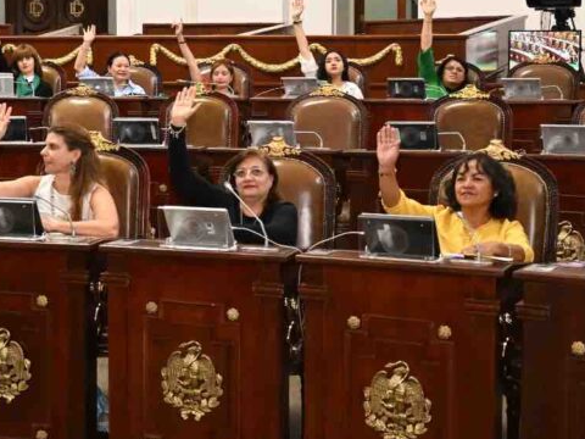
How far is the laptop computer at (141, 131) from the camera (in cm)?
540.6
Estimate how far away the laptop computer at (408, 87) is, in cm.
691.0
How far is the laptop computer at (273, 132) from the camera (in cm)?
530.5
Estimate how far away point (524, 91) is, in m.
6.684
